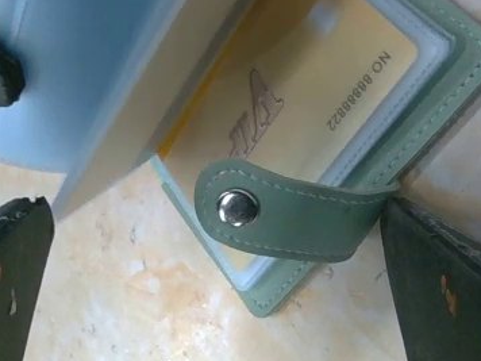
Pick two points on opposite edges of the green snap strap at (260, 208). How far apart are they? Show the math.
Real span ≈ 4.5 cm
Edge pixels: (194, 199), (372, 225)
Apparent span = √((372 - 194)² + (225 - 199)²) = 180 px
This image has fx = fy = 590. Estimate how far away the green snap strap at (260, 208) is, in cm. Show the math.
Distance = focal length × real span / apparent span = 590 × 4.5 / 180 = 14.8 cm
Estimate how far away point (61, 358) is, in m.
0.248
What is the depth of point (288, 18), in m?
0.166
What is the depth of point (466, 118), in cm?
14.1
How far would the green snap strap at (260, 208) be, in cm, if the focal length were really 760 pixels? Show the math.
Distance = focal length × real span / apparent span = 760 × 4.5 / 180 = 19.0 cm
